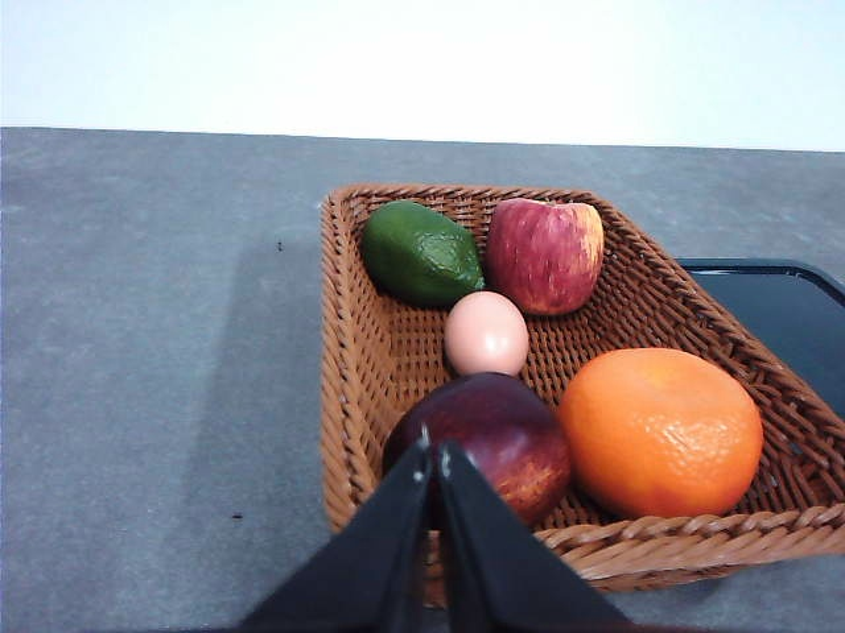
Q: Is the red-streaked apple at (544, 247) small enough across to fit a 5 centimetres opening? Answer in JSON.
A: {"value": false}
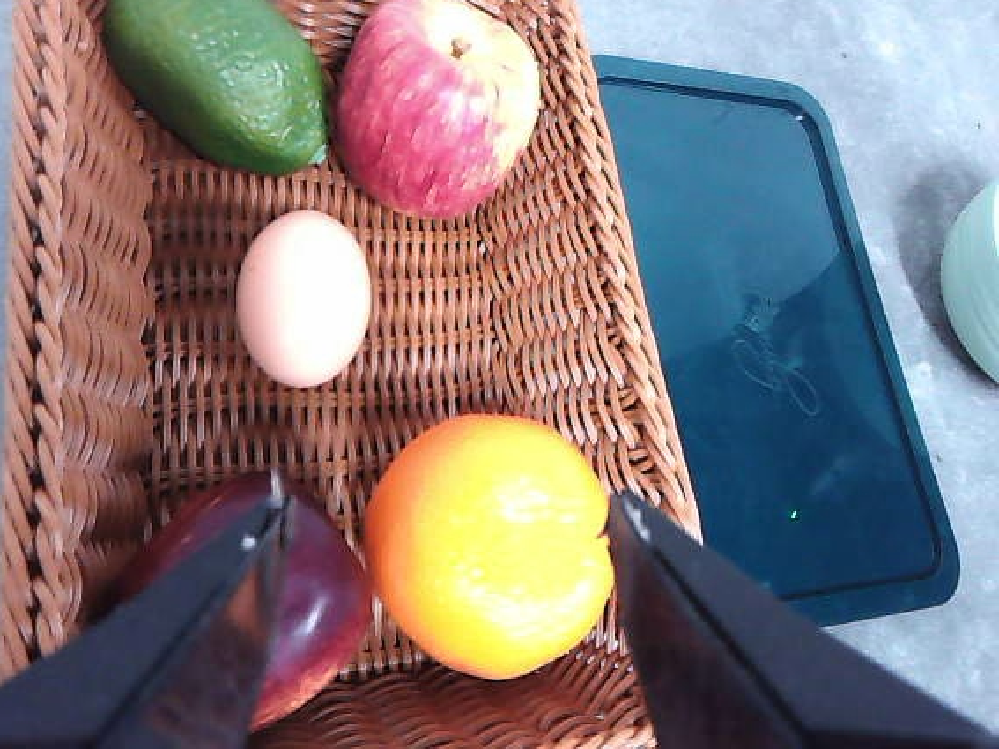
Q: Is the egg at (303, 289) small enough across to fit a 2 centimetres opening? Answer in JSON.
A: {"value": false}
